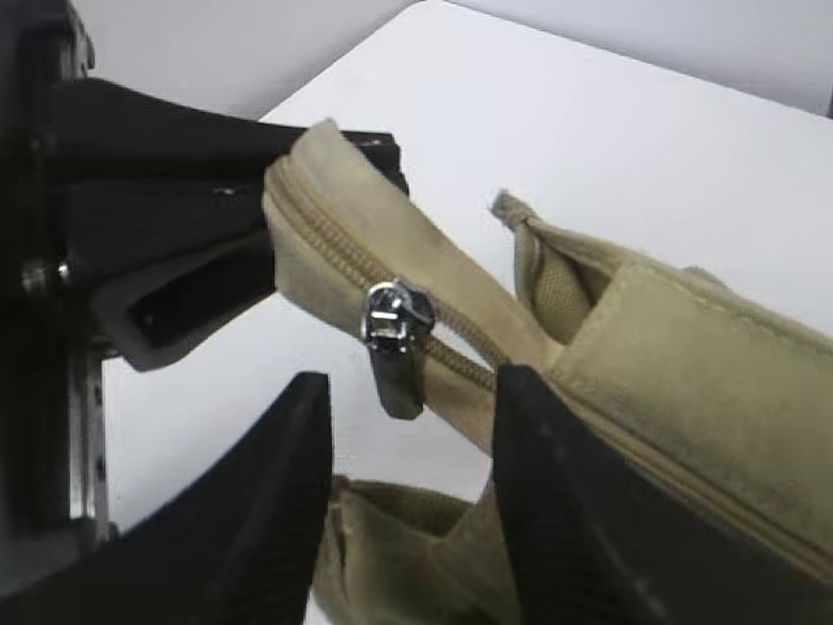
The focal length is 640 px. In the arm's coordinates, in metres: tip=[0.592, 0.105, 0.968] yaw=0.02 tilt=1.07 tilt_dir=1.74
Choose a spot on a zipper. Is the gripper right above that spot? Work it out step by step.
Zipper: at (326, 241)
Going straight down, the gripper lands at: (527, 605)
Error right in the image: about -0.013 m
Error up in the image: about 0.032 m
Image right, in the arm's axes = (cos(yaw), sin(yaw)) = (cos(0.02), sin(0.02)) = (1.000, 0.020)
Image up, in the arm's axes = (-sin(yaw), cos(yaw)) = (-0.020, 1.000)
Move = error right * image right + error up * image up = -0.013 * (1.000, 0.020) + 0.032 * (-0.020, 1.000) = (-0.014, 0.032) m
Goal = tip + move = (0.592, 0.105) + (-0.014, 0.032) = (0.578, 0.137) m
Distance to move = sqrt((-0.014)^2 + 0.032^2) = 0.035 m
Lined up (within 0.02 m)? 0.035 >= 0.02, so no
